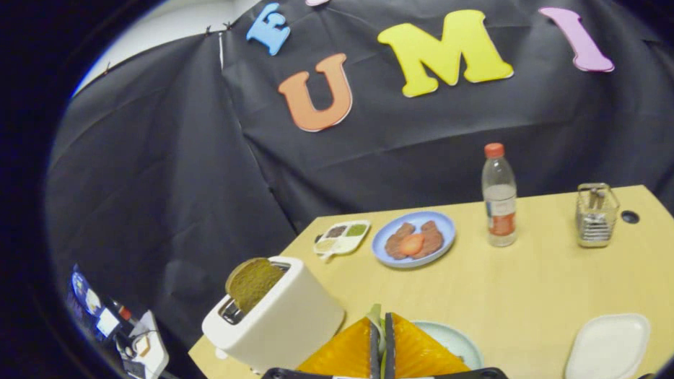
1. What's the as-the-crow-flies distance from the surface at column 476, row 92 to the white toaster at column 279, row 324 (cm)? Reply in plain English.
A straight line from the surface at column 476, row 92 to the white toaster at column 279, row 324 would be 79.9 cm long.
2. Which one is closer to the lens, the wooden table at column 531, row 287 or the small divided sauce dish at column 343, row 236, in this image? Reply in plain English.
Of the wooden table at column 531, row 287 and the small divided sauce dish at column 343, row 236, the camera is closer to the wooden table.
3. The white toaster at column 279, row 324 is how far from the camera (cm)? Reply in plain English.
The white toaster at column 279, row 324 sits 26.6 cm from the camera.
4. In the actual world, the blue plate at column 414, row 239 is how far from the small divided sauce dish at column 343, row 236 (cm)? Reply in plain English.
Going straight from the blue plate at column 414, row 239 to the small divided sauce dish at column 343, row 236 covers 24.1 cm.
